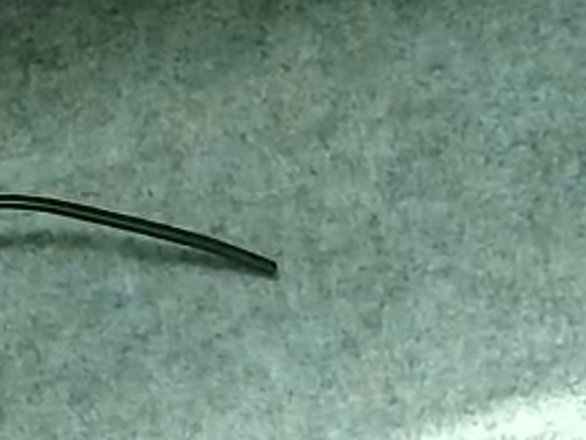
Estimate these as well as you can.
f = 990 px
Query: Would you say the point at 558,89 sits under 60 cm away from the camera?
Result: Yes.
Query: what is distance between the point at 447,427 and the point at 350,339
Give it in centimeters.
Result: 3.5 cm.
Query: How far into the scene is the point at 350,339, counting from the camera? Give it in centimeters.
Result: 27.8 cm.
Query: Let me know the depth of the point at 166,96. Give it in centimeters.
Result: 29.6 cm.
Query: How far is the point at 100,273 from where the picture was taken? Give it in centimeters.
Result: 28.2 cm.
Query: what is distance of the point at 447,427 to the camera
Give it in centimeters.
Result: 27.3 cm.
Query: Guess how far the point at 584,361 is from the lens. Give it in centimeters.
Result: 27.9 cm.
